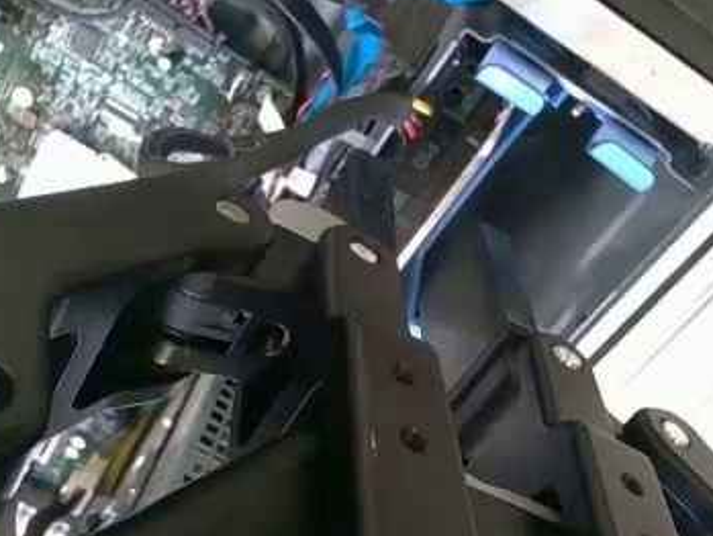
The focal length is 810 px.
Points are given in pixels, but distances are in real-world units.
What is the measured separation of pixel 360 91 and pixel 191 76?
13.7 cm

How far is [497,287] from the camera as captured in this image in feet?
0.442

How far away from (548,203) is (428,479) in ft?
0.679

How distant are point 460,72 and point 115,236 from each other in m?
0.115

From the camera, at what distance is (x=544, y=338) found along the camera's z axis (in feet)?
0.412

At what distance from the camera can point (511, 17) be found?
17.8cm

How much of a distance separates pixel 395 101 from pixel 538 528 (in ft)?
0.383

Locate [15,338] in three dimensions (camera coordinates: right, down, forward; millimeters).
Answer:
(-31, 6, 75)

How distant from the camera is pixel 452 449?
8.5 cm

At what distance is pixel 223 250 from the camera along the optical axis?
0.341ft

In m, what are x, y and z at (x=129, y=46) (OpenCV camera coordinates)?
(-0.093, -0.091, 0.336)

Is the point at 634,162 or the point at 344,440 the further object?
the point at 634,162

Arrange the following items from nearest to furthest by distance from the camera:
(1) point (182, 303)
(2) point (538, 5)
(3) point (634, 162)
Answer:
(1) point (182, 303) < (2) point (538, 5) < (3) point (634, 162)

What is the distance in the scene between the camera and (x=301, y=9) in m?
0.229

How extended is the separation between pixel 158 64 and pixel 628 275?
0.222 metres

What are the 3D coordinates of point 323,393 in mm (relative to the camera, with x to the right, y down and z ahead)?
(-4, 15, 96)

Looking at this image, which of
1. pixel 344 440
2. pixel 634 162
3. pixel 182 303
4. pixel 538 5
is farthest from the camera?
pixel 634 162

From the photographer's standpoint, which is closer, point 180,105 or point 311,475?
point 311,475

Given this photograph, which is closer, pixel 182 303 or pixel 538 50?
pixel 182 303

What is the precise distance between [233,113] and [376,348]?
266 mm

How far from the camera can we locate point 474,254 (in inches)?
5.84

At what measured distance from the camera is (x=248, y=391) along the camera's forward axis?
0.379ft

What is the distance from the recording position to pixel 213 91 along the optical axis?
0.340 m
